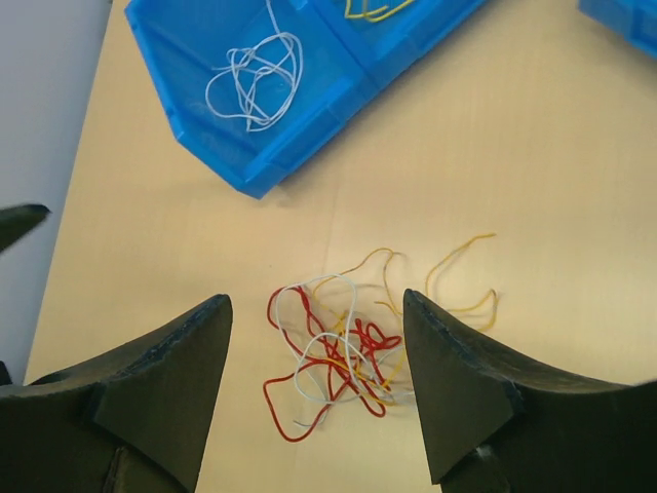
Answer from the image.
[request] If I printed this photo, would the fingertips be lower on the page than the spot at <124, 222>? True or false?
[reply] True.
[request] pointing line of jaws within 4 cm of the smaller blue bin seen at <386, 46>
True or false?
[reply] false
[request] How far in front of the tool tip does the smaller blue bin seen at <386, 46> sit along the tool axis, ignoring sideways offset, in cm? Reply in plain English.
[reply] Along the tool axis, the smaller blue bin seen at <386, 46> sits beyond the tool tip by 24.1 cm.
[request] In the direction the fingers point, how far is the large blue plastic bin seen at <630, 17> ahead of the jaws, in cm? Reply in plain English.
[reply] The axial distance from the jaws to the large blue plastic bin seen at <630, 17> is 18.0 cm.
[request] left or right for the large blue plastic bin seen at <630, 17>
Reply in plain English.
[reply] From the hand's current position, the large blue plastic bin seen at <630, 17> is to the right.
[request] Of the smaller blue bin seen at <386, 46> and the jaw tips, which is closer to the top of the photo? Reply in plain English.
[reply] The smaller blue bin seen at <386, 46> is nearer the top of the photo than the jaw tips.
